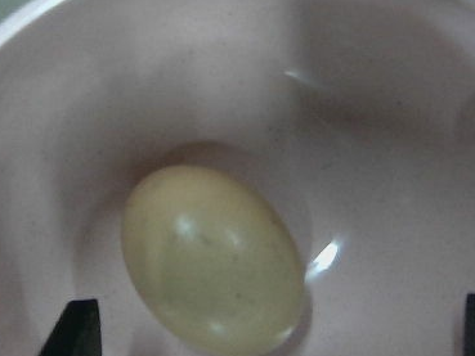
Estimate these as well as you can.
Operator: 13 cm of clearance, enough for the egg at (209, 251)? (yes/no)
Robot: Yes.
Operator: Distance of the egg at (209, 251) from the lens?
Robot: Approximately 15.2 cm.
